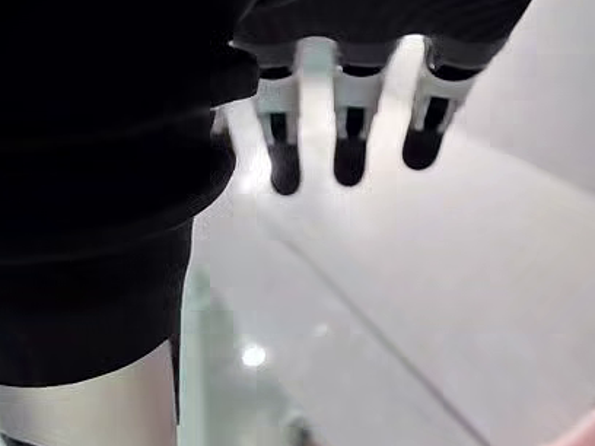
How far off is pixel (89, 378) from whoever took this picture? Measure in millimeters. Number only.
64

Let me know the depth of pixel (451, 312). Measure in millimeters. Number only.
803

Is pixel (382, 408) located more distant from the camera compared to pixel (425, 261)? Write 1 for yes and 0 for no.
0

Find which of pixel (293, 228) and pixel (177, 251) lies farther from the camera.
pixel (293, 228)

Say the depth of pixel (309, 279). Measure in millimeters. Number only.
885

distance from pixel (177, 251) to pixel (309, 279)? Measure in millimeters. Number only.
827

